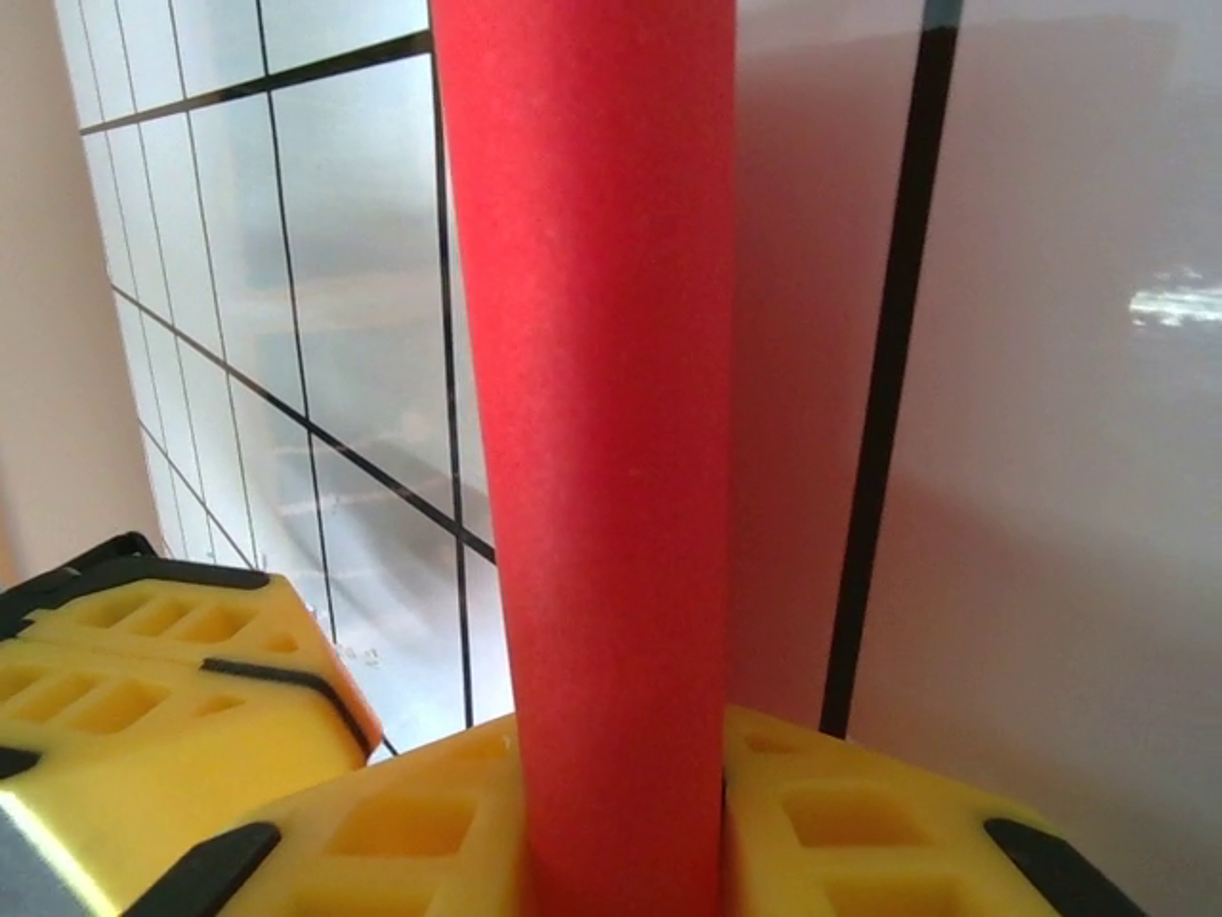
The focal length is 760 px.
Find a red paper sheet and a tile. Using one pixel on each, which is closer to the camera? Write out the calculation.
Red paper sheet: pixel (587, 109), depth ≈ 4.1 cm
Tile: pixel (358, 128), depth ≈ 17.1 cm
Compare the depths: 4.1 < 17.1
Closer to the camera: red paper sheet
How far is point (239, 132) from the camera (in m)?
0.24
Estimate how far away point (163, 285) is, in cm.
38.7
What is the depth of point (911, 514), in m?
0.08
